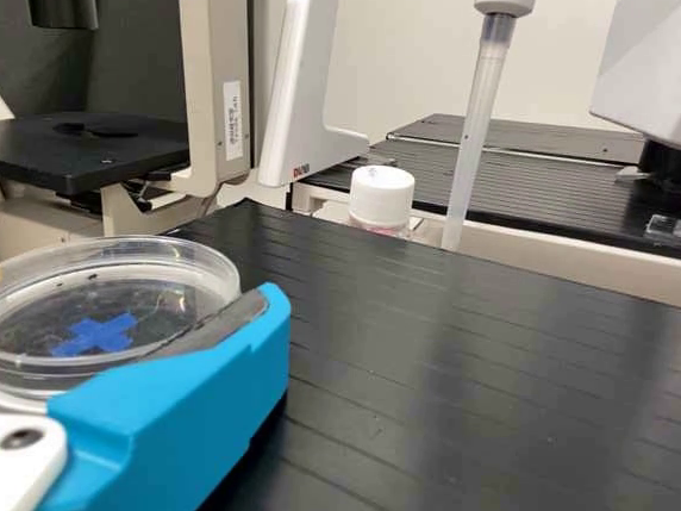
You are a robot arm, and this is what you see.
Operator: Not the pixel distance, the real one: how far is the spot at <482, 73> from the spot at <673, 130>? Use a full sentence.
Robot: Taking depth into account, the spot at <482, 73> and the spot at <673, 130> are 0.176 metres apart.
Operator: Please report the distance between the lens and the spot at <505, 0>. Use a full sentence.
Robot: The image puts the spot at <505, 0> at a depth of 0.297 metres.
Operator: Find the depth of the spot at <678, 123>. Use a full sentence.
Robot: The image puts the spot at <678, 123> at a depth of 0.390 metres.
